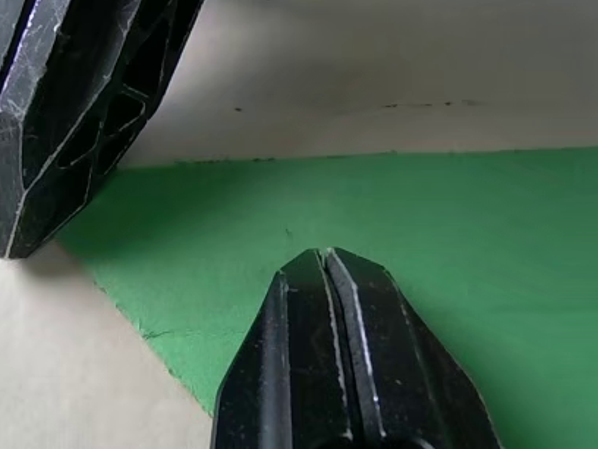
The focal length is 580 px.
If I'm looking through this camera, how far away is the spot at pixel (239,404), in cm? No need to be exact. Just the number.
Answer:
6
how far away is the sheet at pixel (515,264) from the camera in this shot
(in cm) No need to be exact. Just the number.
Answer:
11
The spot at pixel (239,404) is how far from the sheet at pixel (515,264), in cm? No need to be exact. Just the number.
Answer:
7
